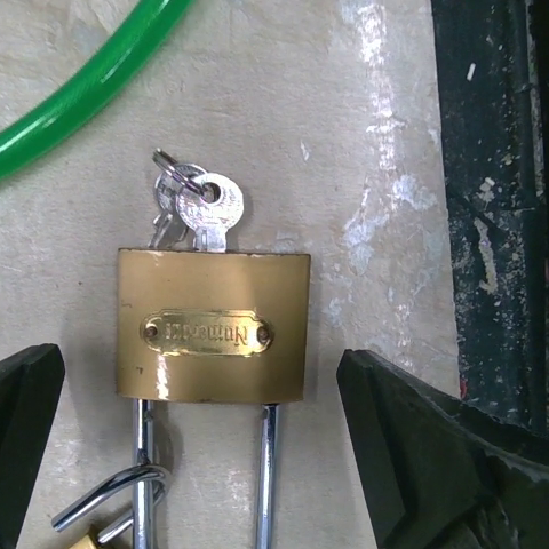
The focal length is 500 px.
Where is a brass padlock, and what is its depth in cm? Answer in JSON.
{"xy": [213, 308], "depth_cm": 14.2}
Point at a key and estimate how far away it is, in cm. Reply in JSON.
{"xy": [209, 212], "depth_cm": 15.4}
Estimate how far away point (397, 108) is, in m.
0.15
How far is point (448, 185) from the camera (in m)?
0.15
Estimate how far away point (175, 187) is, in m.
0.15
